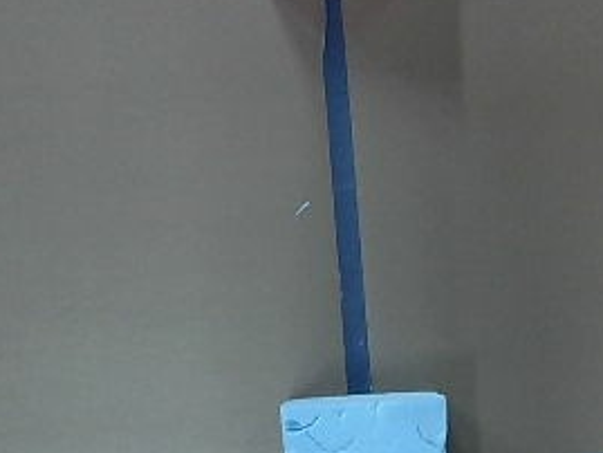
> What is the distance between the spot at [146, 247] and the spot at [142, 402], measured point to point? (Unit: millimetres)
59 millimetres or so.
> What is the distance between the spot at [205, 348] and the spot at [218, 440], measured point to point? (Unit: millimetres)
35 millimetres or so.
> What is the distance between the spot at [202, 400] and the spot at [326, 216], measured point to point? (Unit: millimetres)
84 millimetres or so.
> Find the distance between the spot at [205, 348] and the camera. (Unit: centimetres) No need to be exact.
About 39 centimetres.
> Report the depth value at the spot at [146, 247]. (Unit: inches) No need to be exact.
Roughly 16 inches from the viewpoint.
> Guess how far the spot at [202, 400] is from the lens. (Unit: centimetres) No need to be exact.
39 centimetres.
